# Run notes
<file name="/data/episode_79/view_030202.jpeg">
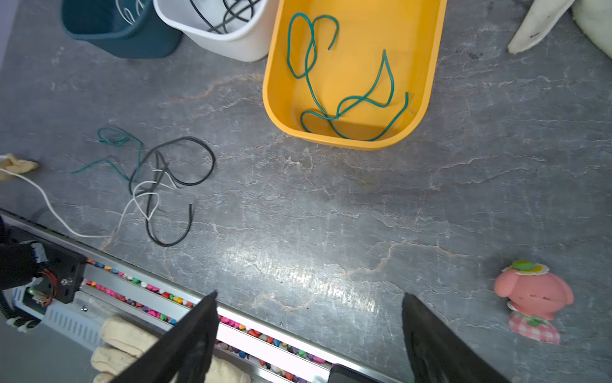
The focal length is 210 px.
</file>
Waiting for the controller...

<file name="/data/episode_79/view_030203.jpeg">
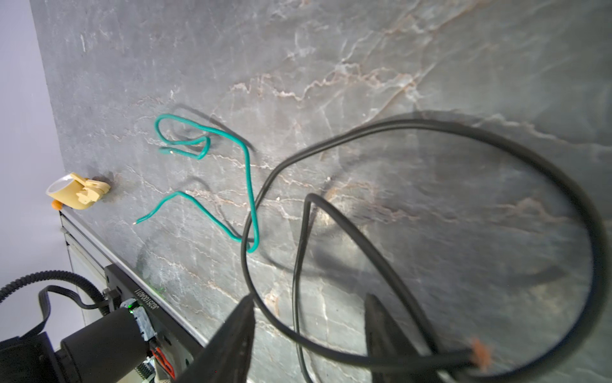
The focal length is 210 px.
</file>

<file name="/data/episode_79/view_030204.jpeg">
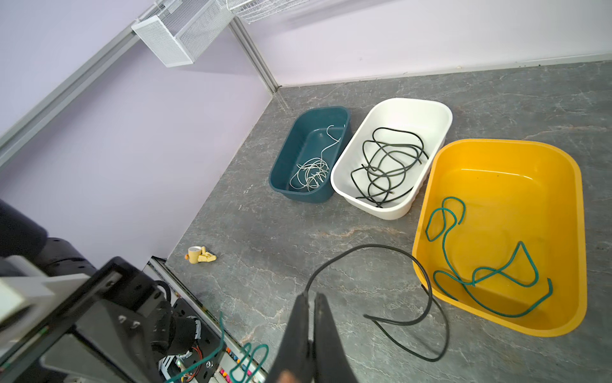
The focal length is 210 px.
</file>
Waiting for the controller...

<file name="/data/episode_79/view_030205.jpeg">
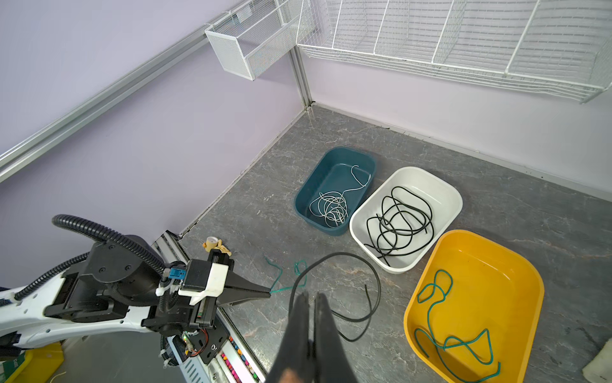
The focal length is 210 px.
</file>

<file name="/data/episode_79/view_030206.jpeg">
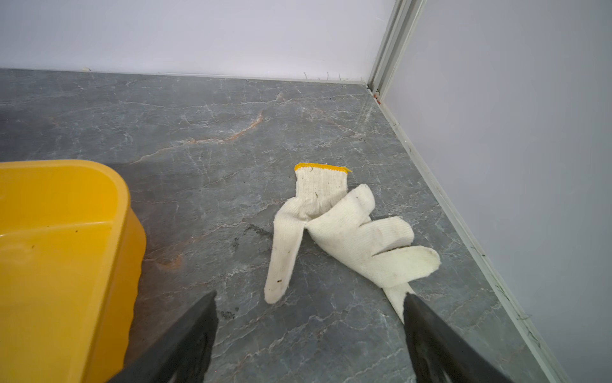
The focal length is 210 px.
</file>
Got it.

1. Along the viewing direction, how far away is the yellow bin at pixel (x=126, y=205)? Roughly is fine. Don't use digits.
Fifteen centimetres.
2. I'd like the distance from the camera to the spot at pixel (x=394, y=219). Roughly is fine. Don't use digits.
Twenty-four centimetres.
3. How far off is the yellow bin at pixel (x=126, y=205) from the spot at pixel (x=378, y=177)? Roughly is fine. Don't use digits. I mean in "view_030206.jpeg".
Twenty-six centimetres.
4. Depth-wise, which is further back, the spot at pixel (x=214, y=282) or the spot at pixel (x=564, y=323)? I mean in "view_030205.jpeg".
The spot at pixel (x=564, y=323).
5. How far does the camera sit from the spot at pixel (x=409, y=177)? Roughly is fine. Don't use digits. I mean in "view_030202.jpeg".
Twenty-five centimetres.
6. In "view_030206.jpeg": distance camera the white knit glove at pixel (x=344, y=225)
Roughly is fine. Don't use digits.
Twenty-one centimetres.
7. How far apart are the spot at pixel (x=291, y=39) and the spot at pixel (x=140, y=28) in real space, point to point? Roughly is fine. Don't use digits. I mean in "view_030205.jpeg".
Thirty-six centimetres.
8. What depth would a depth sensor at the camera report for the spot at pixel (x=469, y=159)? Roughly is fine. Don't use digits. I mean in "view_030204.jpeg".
Thirty-seven centimetres.
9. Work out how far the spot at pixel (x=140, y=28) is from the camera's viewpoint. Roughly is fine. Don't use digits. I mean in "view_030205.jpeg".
Forty-nine centimetres.
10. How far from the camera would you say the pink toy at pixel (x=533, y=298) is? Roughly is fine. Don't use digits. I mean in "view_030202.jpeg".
Nineteen centimetres.
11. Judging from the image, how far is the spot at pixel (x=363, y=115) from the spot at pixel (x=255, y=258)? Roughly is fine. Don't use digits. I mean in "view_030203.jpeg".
Eleven centimetres.
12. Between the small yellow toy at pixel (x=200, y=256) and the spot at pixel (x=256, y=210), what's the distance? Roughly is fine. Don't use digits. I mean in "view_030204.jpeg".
Eighteen centimetres.
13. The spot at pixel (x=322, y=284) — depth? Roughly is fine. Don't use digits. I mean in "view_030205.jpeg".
Fifty-one centimetres.
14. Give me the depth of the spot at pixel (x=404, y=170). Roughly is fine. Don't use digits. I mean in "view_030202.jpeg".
Twenty-five centimetres.
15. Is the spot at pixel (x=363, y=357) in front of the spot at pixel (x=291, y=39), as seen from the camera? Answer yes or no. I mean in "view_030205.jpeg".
Yes.
